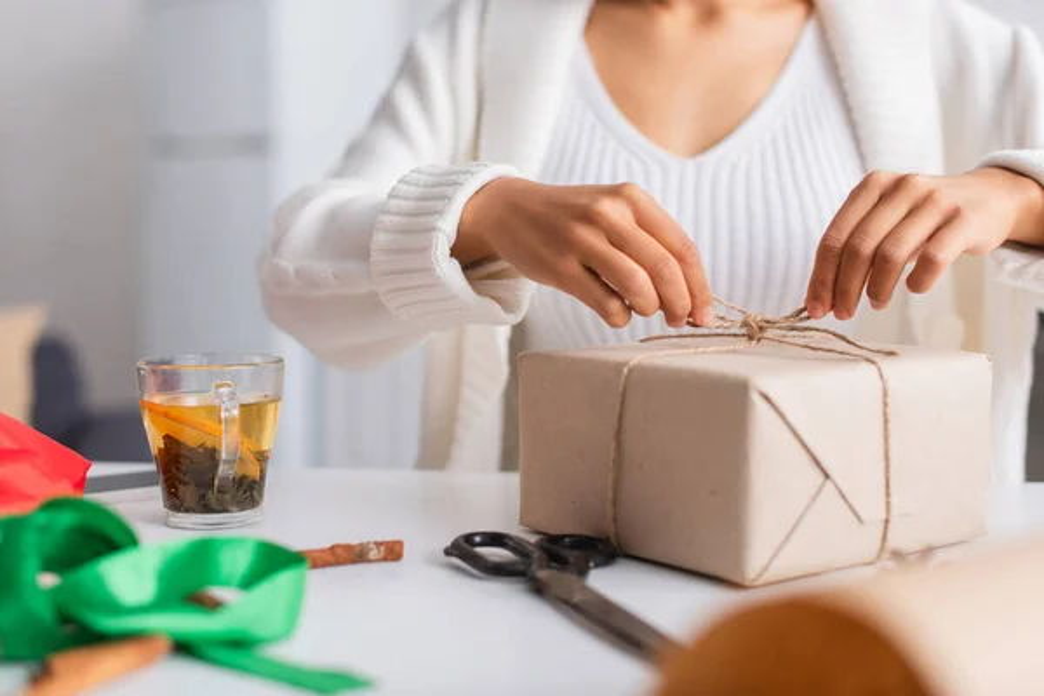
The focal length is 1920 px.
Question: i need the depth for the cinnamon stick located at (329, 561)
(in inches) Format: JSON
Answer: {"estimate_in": 38.5}

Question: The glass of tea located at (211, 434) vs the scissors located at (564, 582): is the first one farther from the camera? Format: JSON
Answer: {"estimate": true}

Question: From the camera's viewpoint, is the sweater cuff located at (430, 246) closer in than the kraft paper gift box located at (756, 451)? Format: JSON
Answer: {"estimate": false}

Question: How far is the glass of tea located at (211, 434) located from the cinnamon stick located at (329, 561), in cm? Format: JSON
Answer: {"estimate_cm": 13.0}

